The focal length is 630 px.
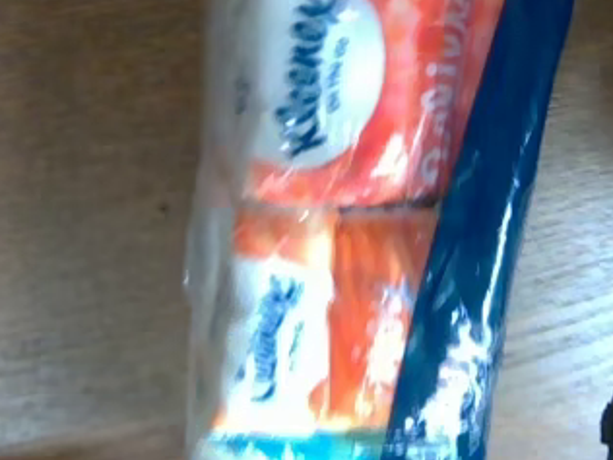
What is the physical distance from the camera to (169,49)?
0.163 metres

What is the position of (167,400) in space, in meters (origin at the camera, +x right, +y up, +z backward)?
(-0.044, -0.054, -0.204)

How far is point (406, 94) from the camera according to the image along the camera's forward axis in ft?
0.372

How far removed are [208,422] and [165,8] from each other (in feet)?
0.335

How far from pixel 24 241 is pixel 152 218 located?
0.037 meters

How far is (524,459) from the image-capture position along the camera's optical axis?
23.2 cm

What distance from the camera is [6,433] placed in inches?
7.91

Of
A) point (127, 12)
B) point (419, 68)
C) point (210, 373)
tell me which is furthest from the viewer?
point (127, 12)

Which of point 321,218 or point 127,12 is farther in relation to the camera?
point 127,12

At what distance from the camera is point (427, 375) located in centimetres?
13.3

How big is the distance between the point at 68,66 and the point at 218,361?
0.087 m

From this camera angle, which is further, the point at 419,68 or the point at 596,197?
the point at 596,197

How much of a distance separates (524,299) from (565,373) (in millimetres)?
34

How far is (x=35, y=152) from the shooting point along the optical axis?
0.553ft

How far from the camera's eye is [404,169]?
118 mm

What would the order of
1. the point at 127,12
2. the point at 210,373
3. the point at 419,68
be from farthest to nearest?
the point at 127,12 → the point at 210,373 → the point at 419,68

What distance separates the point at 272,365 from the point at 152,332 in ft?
0.241

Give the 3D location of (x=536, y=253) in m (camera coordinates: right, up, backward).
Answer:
(0.072, -0.007, -0.201)

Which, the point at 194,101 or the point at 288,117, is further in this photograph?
the point at 194,101

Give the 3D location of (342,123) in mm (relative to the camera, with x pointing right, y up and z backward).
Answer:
(6, 20, -114)

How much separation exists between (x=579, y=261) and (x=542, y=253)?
0.013m

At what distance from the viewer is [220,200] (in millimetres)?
122

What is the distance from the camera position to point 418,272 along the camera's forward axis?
4.92 inches
